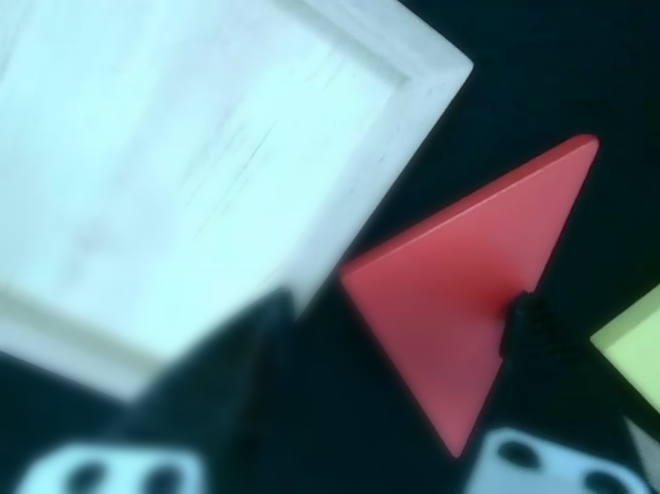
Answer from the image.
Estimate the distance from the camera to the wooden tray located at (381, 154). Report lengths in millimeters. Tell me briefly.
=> Somewhere near 112mm.
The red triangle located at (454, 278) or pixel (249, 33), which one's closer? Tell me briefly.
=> Looks like pixel (249, 33).
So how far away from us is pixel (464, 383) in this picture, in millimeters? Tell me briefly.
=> It's roughly 134mm from the lens.
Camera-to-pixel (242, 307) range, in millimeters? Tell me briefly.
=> Looks like 125mm.
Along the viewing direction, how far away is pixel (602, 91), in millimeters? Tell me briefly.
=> Maybe 109mm.
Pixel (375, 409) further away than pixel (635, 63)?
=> Yes
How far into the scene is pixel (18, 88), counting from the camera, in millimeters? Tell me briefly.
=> Maybe 104mm.
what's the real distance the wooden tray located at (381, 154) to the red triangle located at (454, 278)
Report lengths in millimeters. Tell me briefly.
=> I get 38mm.
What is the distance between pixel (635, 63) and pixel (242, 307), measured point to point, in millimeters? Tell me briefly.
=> Estimated: 111mm.
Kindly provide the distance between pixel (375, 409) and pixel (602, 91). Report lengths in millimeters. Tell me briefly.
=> approx 103mm
